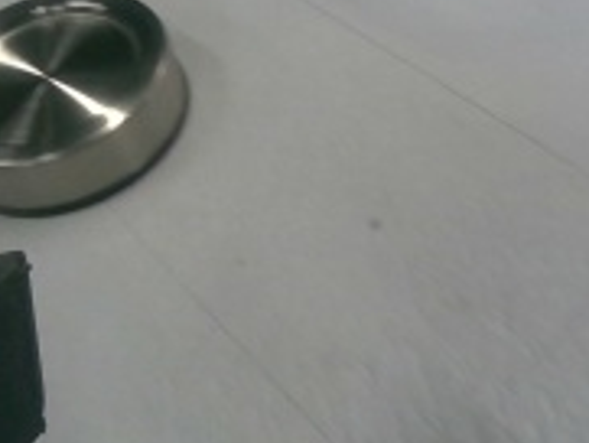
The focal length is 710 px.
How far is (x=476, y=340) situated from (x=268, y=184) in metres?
0.069

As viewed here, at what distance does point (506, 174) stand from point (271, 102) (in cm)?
7.0

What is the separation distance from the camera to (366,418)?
149 mm

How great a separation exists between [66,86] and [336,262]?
0.296ft

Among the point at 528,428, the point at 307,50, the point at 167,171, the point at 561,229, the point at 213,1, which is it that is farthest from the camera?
the point at 213,1

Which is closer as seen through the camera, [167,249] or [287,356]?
[287,356]

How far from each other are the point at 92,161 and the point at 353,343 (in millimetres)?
82

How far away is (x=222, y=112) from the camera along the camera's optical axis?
0.681 ft

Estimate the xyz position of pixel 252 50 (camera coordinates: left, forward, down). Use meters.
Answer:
(0.013, 0.222, -0.053)

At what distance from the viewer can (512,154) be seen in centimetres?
18.4

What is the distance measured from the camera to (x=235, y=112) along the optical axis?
8.15 inches

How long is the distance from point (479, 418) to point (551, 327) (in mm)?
27

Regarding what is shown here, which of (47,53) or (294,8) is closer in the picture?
(47,53)

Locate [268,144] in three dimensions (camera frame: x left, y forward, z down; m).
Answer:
(0.007, 0.198, -0.021)

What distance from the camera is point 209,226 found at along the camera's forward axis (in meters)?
0.184

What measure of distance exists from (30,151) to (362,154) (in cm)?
8.6

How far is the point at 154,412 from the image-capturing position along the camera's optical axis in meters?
0.156

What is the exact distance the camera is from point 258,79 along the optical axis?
21.4cm

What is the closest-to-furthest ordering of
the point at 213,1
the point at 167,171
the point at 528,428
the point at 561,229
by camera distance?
the point at 528,428 < the point at 561,229 < the point at 167,171 < the point at 213,1

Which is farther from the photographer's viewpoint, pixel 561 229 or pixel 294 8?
pixel 294 8

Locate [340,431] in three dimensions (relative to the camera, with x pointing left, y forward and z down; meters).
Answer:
(-0.010, 0.148, 0.044)

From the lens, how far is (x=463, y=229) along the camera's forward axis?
0.565ft

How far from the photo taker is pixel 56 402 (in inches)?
6.32
